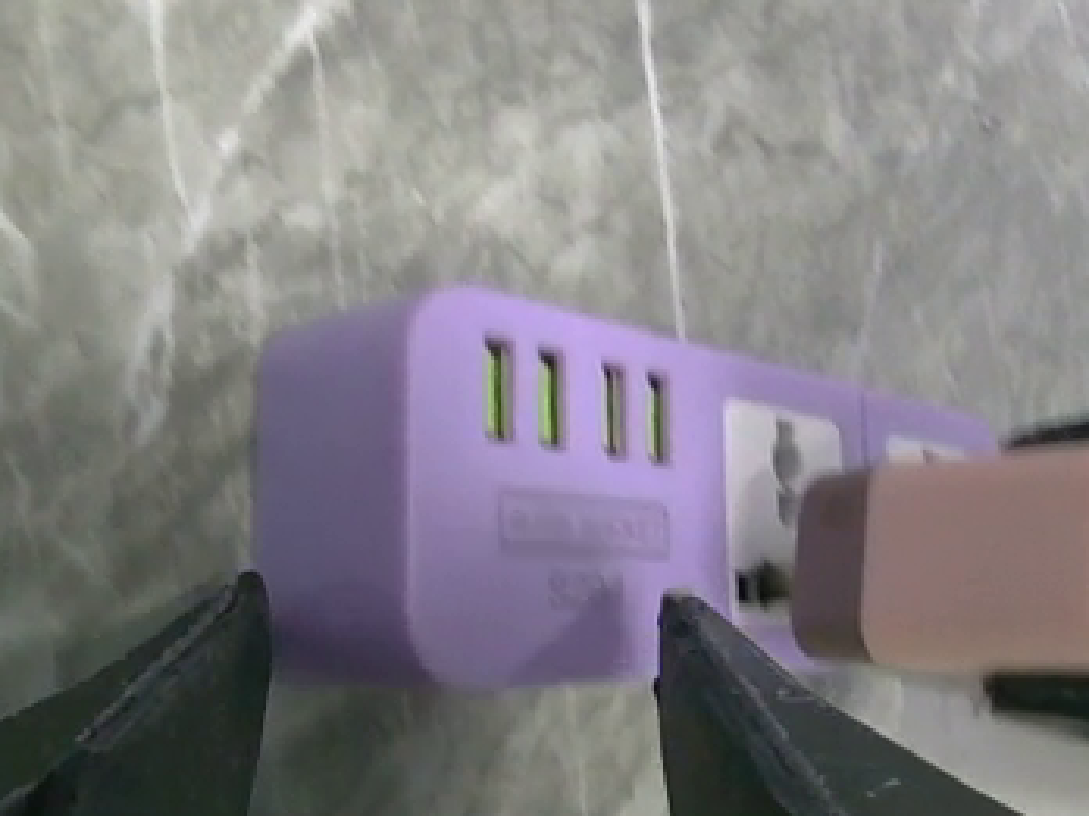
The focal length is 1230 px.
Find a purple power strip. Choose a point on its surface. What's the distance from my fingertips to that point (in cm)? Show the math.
Where the fingertips would meet: at (460, 616), depth: about 14.9 cm
Purple power strip: at (495, 470), depth: about 14.9 cm
Forward = object depth - fingertip depth = 14.9 - 14.9 = 0.0 cm
Right of the fingertips: about 0.4 cm
Down from the fingertips: about -1.8 cm
Straight-line distance = sqrt(forward^2 + right^2 + down^2) = sqrt(0.0^2 + 0.4^2 + (-1.8)^2) = 1.8 cm
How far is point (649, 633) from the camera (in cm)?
16.6
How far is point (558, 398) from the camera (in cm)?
15.8
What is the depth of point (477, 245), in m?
0.19
